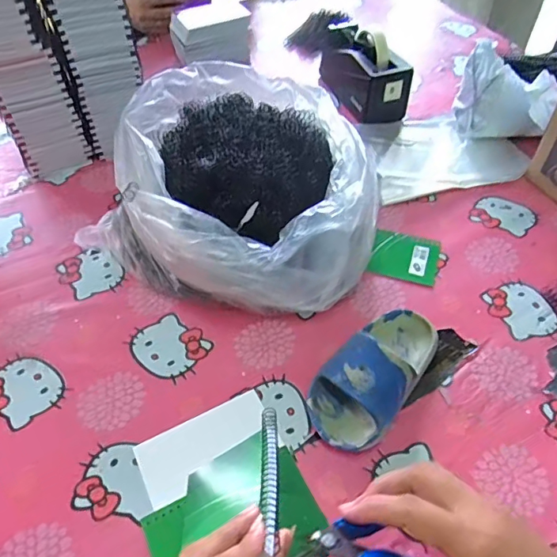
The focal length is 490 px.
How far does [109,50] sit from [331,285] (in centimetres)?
44.4

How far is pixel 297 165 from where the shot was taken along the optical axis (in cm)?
56.8

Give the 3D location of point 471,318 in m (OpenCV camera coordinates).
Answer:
(0.223, 0.046, 0.561)

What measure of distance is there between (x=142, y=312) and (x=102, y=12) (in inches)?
15.30

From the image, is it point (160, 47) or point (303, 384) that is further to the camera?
point (160, 47)

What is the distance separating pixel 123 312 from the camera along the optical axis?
0.58m

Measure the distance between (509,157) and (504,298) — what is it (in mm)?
307

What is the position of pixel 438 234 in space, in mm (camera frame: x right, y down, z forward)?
(218, -60, 665)

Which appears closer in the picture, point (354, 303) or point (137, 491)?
point (137, 491)

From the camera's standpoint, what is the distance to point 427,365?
0.51 metres

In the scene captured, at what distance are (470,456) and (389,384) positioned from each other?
10.0 centimetres

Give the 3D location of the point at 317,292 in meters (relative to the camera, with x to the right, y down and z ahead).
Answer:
(0.043, 0.015, 0.535)

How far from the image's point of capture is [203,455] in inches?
18.37

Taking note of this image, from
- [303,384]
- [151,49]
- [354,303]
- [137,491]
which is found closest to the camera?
[137,491]

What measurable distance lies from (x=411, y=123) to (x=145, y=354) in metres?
0.59

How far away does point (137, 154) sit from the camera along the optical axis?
1.839ft

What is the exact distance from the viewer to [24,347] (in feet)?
1.78

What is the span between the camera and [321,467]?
0.46 metres

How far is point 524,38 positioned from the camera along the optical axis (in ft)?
7.17

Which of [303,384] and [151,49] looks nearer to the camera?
[303,384]

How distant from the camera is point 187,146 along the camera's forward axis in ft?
1.91

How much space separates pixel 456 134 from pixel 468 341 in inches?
16.86

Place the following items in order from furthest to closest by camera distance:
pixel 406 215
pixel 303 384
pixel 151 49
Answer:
1. pixel 151 49
2. pixel 406 215
3. pixel 303 384
